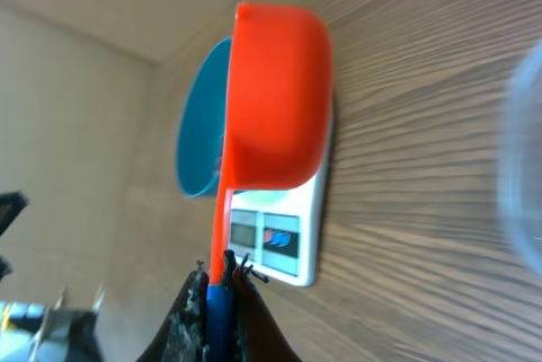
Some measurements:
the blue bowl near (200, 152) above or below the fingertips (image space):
above
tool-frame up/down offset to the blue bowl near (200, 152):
down: 10.9 cm
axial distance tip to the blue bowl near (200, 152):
33.6 cm
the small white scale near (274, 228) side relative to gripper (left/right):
right
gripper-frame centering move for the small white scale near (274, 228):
right: 4.3 cm, down: 14.8 cm
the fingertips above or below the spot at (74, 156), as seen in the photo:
below
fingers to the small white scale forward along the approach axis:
23.6 cm
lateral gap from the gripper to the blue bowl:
left: 3.9 cm
